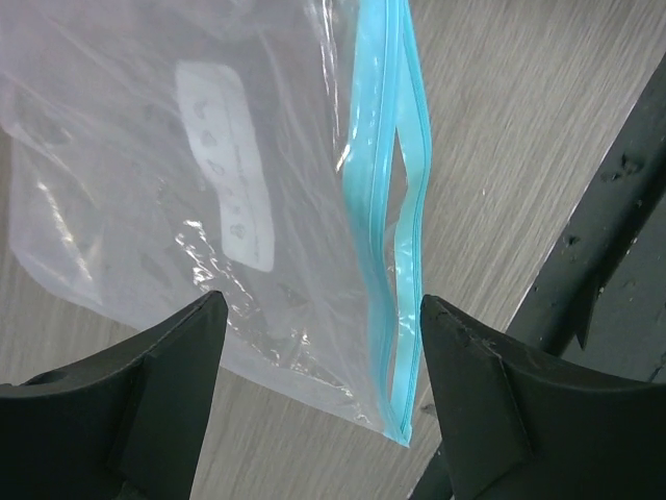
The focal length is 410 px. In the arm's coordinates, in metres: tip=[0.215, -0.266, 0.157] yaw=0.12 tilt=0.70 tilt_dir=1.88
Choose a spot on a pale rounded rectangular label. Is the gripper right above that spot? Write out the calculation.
Pale rounded rectangular label: at (229, 167)
Going straight down, the gripper lands at: (357, 241)
Gap right in the image ≈ -0.091 m
Gap up in the image ≈ 0.051 m
Image right, in the arm's axes = (cos(yaw), sin(yaw)) = (cos(0.12), sin(0.12)) = (0.993, 0.120)
Image up, in the arm's axes = (-sin(yaw), cos(yaw)) = (-0.120, 0.993)
Move = gap right · image right + gap up · image up = -0.091 · (0.993, 0.120) + 0.051 · (-0.120, 0.993) = (-0.096, 0.040) m
New position = tip + move = (0.215, -0.266) + (-0.096, 0.040) = (0.119, -0.226) m
Length of the move = √((-0.096)² + 0.040²) = 0.104 m
Lined up (within 0.02 m)? 0.104 ≥ 0.02, so no
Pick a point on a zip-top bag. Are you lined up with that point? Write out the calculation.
Zip-top bag: at (156, 176)
Going straight down, the gripper lands at: (357, 241)
Gap right in the image ≈ -0.146 m
Gap up in the image ≈ 0.045 m
Image right, in the arm's axes = (cos(yaw), sin(yaw)) = (cos(0.12), sin(0.12)) = (0.993, 0.120)
Image up, in the arm's axes = (-sin(yaw), cos(yaw)) = (-0.120, 0.993)
Move = gap right · image right + gap up · image up = -0.146 · (0.993, 0.120) + 0.045 · (-0.120, 0.993) = (-0.150, 0.027) m
New position = tip + move = (0.215, -0.266) + (-0.150, 0.027) = (0.065, -0.239) m
Length of the move = √((-0.150)² + 0.027²) = 0.152 m
Lined up (within 0.02 m)? 0.152 ≥ 0.02, so no
